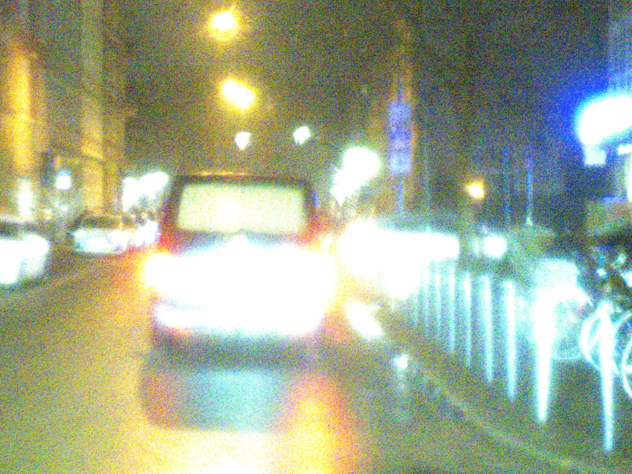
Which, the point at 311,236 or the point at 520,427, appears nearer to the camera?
the point at 520,427

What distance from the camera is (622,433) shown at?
11225mm

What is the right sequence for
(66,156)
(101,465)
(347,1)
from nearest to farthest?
(101,465) < (347,1) < (66,156)

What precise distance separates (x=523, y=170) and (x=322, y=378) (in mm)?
41622

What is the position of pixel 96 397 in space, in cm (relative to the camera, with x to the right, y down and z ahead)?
(-180, 131, 1347)

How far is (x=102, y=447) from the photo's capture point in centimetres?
1067

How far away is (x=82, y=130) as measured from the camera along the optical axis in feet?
233

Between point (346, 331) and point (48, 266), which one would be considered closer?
point (346, 331)

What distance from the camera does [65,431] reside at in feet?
37.0

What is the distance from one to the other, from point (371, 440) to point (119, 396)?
305 cm

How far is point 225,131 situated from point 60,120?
5572cm

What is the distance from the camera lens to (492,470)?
988 centimetres

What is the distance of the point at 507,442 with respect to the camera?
11.0 metres

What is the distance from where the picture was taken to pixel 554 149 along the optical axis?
187 ft

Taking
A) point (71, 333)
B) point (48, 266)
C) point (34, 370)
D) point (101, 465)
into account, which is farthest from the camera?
point (48, 266)

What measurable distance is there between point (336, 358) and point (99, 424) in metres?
4.73

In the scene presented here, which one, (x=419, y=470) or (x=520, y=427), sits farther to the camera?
(x=520, y=427)

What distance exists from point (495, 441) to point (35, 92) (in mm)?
55552

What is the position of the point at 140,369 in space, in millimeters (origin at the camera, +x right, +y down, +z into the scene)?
(-1668, 1256, 15603)

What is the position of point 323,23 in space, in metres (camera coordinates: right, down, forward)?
(0.13, -3.89, 29.97)

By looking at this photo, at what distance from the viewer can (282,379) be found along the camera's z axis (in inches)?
640

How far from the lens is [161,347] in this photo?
16285 mm

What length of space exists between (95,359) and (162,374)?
1.76 m
